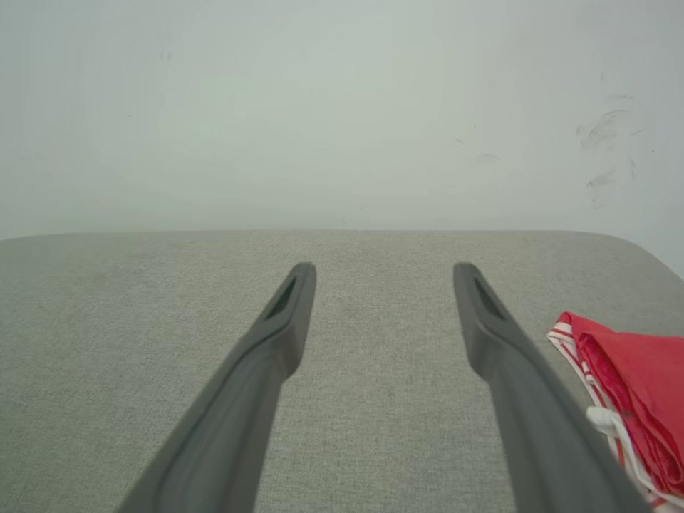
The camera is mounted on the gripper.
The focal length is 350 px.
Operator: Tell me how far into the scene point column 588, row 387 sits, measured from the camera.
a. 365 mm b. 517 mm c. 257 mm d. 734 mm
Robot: c.
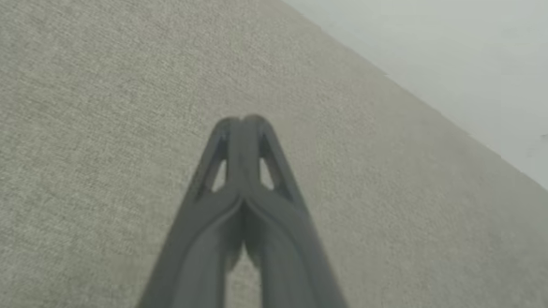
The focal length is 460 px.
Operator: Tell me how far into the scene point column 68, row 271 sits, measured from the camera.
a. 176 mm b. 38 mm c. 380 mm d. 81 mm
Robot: a.
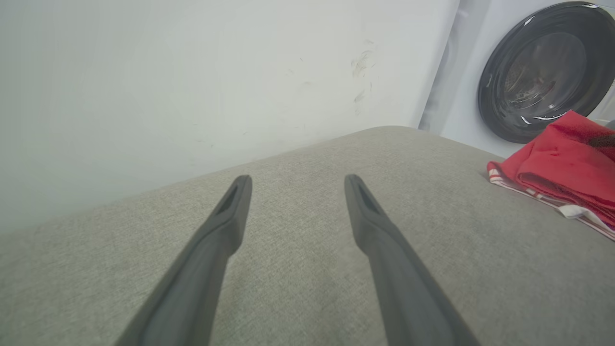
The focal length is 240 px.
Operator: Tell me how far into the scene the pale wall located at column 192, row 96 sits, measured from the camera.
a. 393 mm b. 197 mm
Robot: a.
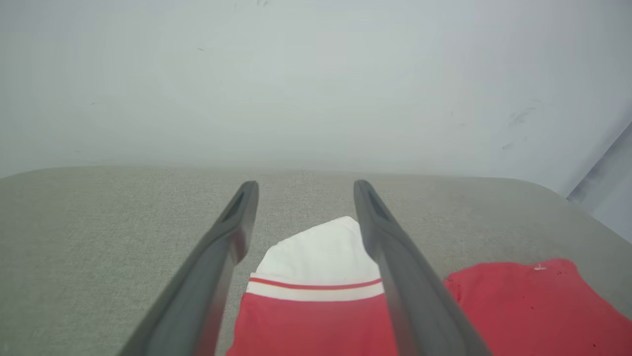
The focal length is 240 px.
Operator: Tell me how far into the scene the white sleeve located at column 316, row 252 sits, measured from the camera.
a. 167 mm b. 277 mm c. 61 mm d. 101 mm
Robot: b.
